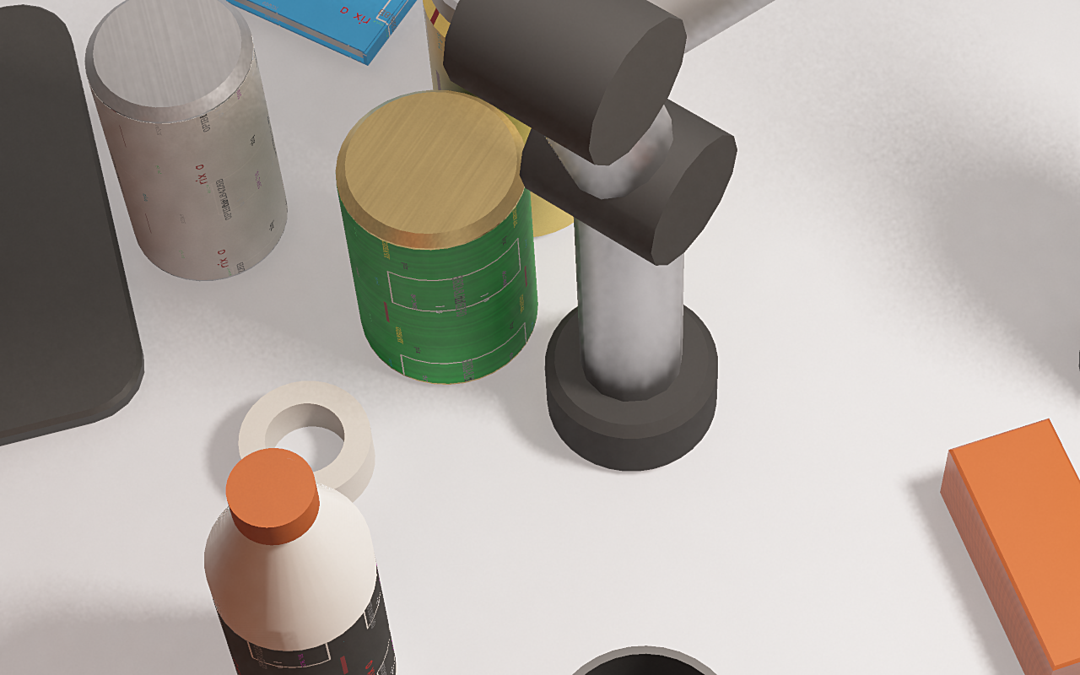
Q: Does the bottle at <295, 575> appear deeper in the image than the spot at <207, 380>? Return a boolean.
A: False
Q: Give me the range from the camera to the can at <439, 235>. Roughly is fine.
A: About 1.00 m.
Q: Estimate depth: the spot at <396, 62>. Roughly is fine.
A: About 1.18 m.
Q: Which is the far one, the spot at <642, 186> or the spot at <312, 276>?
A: The spot at <312, 276>.
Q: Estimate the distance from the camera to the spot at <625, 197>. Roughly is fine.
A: About 0.91 m.
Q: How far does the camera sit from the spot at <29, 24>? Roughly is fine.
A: About 1.18 m.
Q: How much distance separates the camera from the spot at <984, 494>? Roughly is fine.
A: About 1.01 m.
